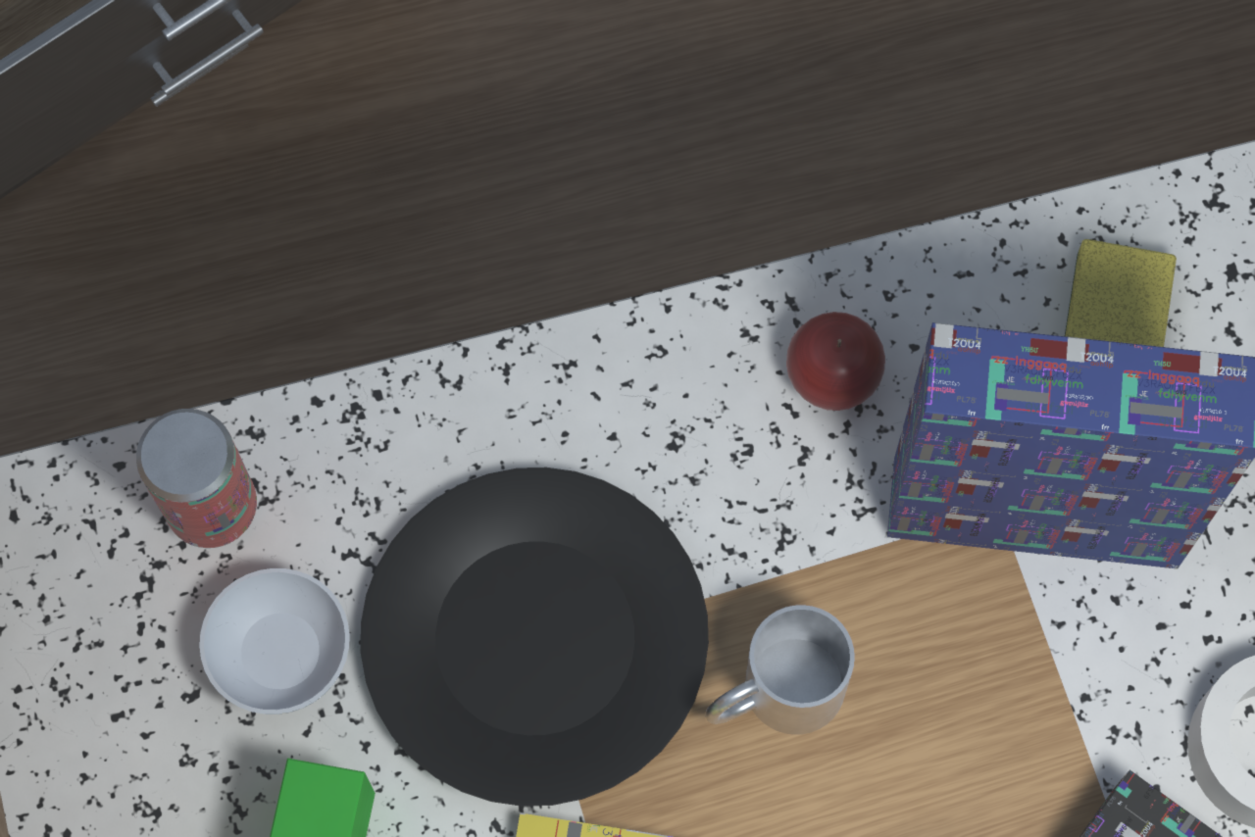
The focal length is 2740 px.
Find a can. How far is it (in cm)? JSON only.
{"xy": [196, 477], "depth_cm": 183.4}
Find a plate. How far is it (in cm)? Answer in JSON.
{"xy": [534, 636], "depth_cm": 191.9}
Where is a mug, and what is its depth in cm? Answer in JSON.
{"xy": [792, 672], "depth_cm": 190.9}
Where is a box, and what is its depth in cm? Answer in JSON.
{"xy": [1070, 445], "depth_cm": 170.7}
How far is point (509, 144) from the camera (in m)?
2.924
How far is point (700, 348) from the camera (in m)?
1.990
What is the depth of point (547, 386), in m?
1.982
